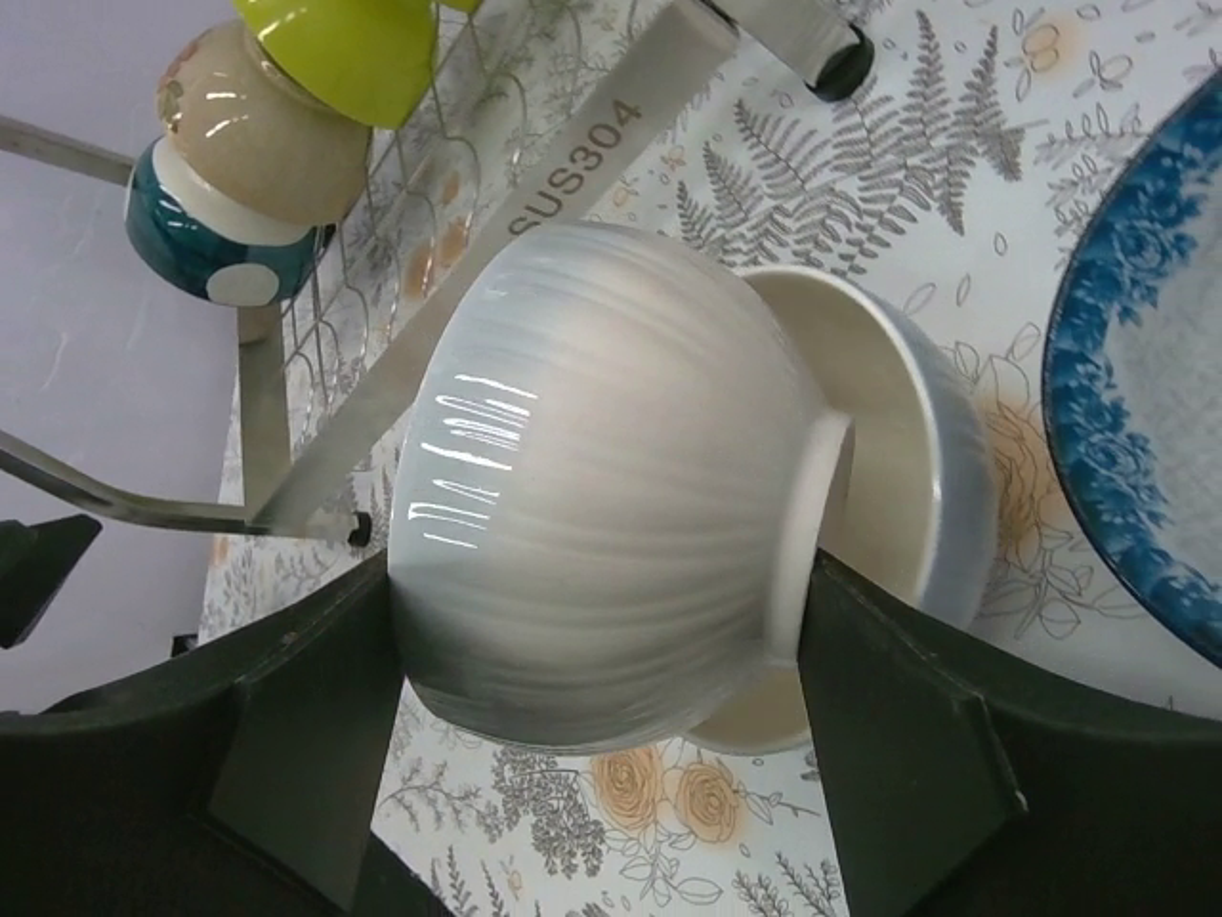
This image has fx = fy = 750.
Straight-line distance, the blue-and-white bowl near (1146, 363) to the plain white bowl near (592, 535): one hundred nine millimetres.
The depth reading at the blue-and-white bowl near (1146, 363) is one hundred thirty-eight millimetres.
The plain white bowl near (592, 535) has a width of sixty-eight millimetres.
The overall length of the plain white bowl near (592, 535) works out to ninety-nine millimetres.
